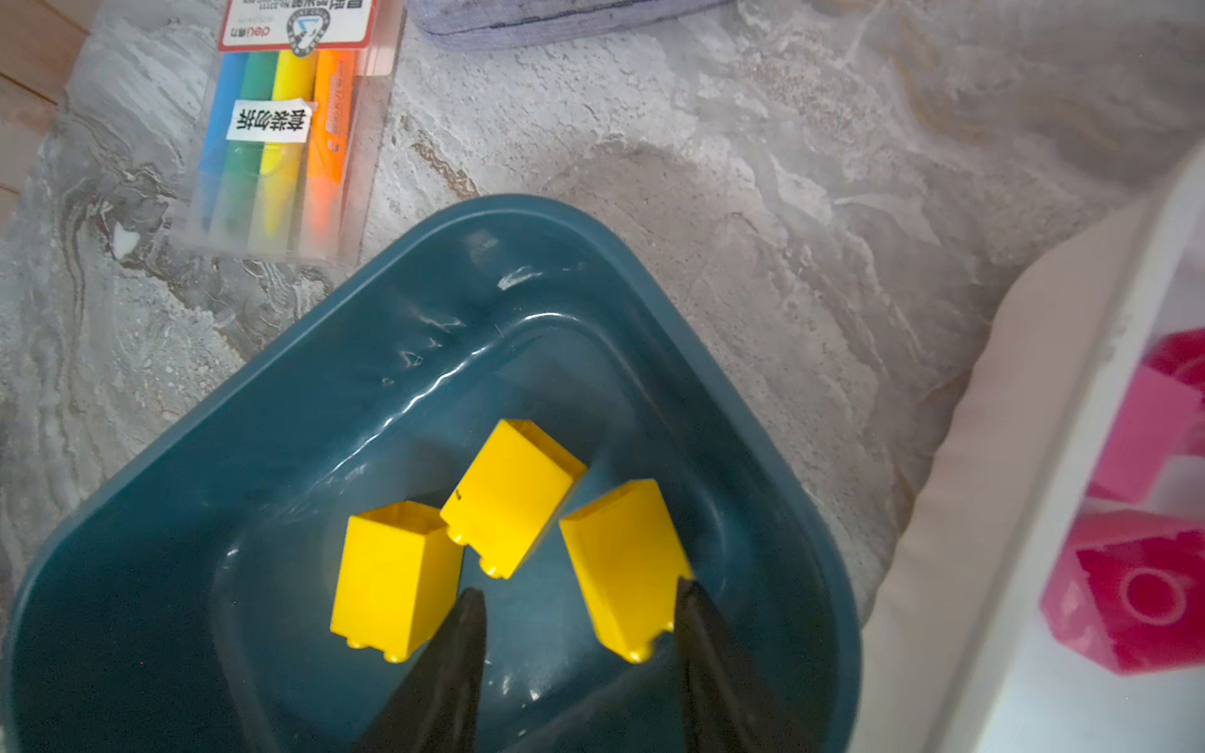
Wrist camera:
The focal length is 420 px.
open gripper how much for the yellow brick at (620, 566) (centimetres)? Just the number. 3.5
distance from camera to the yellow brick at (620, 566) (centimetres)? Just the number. 12.9
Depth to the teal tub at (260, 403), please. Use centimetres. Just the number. 13.9
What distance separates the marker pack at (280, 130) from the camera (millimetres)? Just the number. 201
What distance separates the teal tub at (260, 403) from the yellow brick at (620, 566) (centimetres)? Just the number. 12.7
